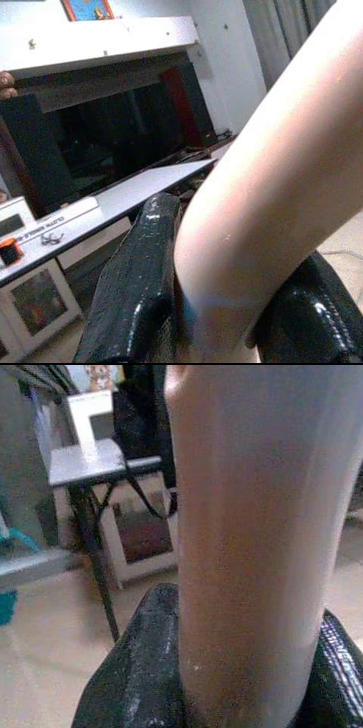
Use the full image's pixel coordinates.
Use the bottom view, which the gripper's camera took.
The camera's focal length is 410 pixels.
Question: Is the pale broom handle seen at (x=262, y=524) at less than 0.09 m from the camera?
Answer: yes

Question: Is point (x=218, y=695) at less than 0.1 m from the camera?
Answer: yes

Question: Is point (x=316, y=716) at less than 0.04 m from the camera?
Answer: no

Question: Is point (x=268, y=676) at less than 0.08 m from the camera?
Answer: yes

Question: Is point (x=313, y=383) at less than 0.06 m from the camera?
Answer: yes

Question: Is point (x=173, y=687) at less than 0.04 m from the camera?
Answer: no

